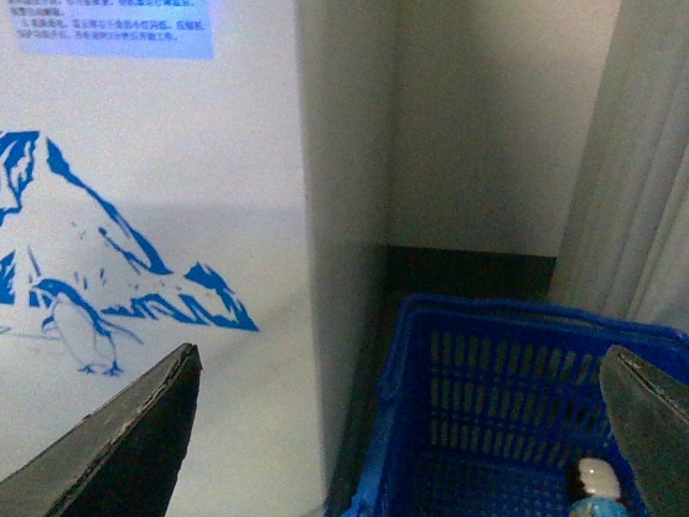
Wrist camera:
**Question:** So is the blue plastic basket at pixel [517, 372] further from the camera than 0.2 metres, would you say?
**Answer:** Yes

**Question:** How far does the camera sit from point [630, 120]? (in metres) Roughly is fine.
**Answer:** 0.61 metres

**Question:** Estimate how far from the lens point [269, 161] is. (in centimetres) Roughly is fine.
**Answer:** 26 centimetres

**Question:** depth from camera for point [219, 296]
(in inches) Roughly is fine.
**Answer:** 12 inches

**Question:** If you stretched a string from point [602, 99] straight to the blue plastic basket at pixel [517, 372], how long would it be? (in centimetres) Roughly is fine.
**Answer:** 44 centimetres

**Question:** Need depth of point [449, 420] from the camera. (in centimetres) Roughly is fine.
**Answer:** 67 centimetres

